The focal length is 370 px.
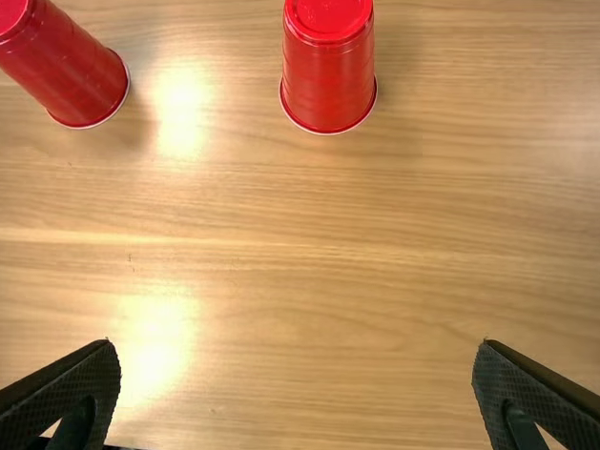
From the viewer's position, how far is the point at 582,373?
309mm

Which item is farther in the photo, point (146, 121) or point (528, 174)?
point (146, 121)

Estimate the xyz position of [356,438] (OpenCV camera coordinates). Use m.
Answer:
(0.048, 0.181, 0.311)

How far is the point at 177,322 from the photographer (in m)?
0.337

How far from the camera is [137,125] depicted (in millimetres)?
375

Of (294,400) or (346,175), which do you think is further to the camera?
(346,175)

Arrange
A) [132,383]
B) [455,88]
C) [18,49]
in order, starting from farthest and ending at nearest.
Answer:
[455,88], [132,383], [18,49]

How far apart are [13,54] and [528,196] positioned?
452 millimetres

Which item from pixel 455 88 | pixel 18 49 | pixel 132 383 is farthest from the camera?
pixel 455 88

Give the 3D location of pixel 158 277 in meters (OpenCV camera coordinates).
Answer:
(-0.133, 0.050, 0.346)

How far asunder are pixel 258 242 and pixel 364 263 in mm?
99

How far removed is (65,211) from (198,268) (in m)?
0.152

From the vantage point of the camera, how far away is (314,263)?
1.113ft

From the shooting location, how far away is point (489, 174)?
34.3cm

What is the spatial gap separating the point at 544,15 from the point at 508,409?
42.7 centimetres

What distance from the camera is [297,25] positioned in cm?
25.6

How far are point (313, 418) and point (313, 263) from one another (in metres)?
0.133

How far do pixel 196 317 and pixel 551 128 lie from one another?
0.374 metres

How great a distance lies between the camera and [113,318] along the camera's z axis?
34.2cm

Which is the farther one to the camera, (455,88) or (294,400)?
(455,88)

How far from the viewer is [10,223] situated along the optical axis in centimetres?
36.5

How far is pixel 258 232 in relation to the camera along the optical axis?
348 millimetres

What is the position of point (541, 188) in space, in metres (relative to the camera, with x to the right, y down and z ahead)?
(0.220, -0.034, 0.338)
